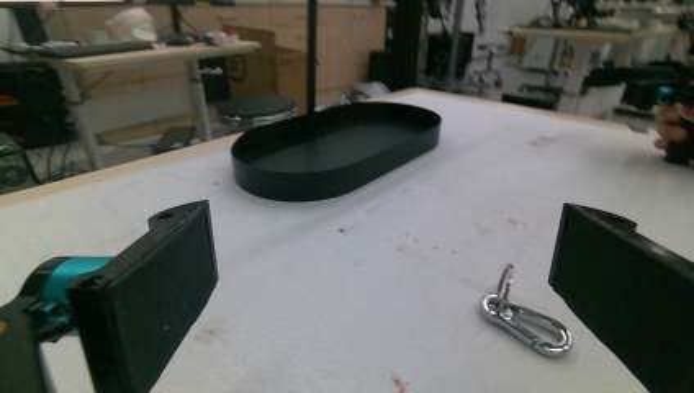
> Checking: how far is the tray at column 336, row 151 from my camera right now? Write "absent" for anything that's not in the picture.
About 45.8cm
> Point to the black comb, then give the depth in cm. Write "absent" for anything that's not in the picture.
absent
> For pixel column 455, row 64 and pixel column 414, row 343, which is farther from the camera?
Pixel column 455, row 64
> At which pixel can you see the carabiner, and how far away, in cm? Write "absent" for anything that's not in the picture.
column 522, row 318, 20.5cm
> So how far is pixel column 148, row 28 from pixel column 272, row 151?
About 151.8cm
